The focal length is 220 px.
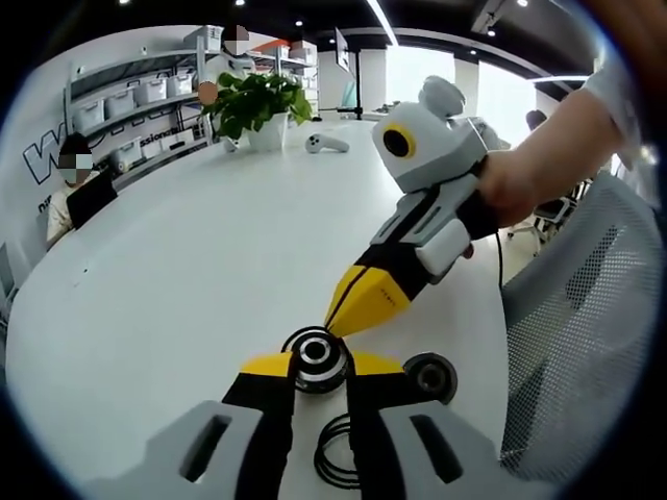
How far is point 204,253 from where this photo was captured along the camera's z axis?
0.793 ft

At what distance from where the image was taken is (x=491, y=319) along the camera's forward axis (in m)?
0.162

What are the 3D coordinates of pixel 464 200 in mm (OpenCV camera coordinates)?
(77, -31, 108)

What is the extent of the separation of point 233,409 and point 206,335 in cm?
12.7

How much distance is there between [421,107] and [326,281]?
6.58 inches

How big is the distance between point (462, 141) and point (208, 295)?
0.247 m

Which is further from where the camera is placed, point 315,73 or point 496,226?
point 315,73

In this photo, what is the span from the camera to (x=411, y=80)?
3.532 m

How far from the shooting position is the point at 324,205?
326 millimetres

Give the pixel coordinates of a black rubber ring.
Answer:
[302,334]

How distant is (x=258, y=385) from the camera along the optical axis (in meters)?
0.076

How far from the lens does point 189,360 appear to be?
0.136 m

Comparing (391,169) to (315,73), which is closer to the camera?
(391,169)

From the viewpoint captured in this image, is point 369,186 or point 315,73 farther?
point 315,73

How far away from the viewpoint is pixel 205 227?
291mm

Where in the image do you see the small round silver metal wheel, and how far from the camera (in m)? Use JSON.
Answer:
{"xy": [318, 355], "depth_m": 0.128}

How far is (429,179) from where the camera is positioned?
0.143 metres

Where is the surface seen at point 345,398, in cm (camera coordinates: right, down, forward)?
(0.9, 9.5, 12.3)

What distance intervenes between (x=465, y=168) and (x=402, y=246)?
0.069m
